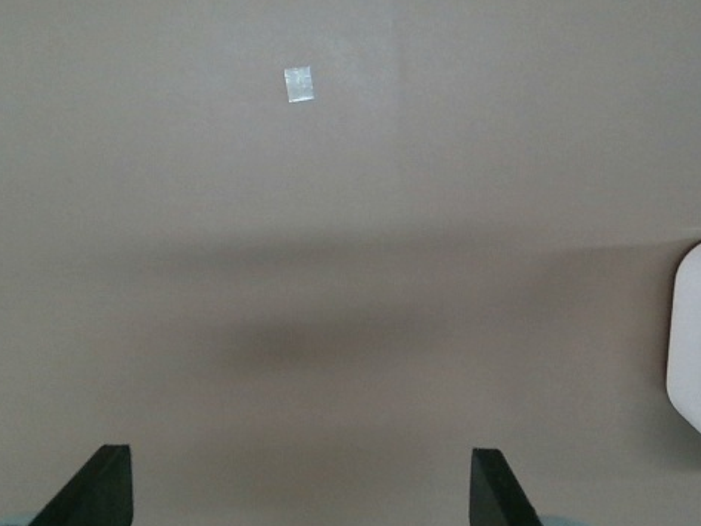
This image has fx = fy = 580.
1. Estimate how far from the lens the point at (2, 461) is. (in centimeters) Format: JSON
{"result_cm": 59.3}
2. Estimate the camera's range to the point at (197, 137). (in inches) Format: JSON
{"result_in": 20.9}
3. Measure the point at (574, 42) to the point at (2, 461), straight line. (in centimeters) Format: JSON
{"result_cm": 70.7}
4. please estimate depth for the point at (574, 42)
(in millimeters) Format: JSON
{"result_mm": 529}
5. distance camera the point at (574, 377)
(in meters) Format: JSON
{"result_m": 0.605}
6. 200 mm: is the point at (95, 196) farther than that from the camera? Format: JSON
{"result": true}
